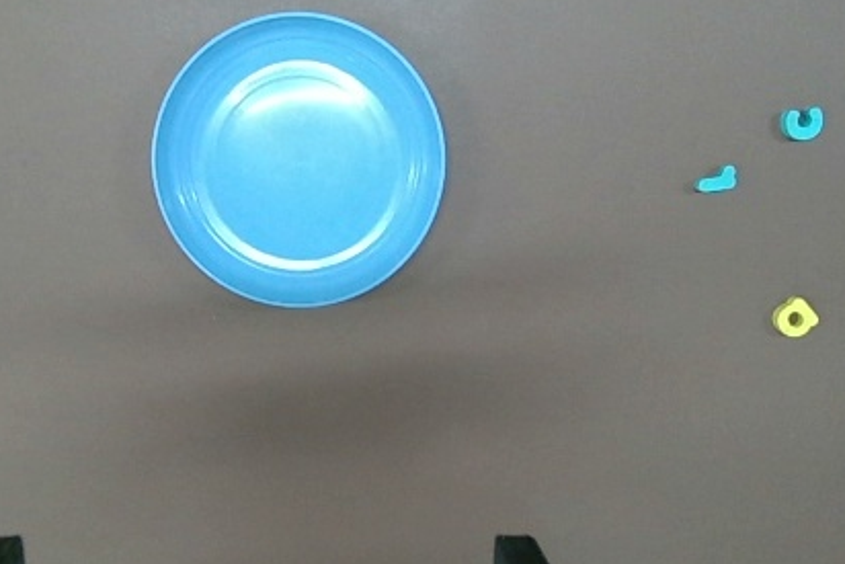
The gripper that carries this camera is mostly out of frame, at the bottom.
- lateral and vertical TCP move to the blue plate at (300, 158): right 2 mm; up 93 mm
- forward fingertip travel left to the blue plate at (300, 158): 396 mm
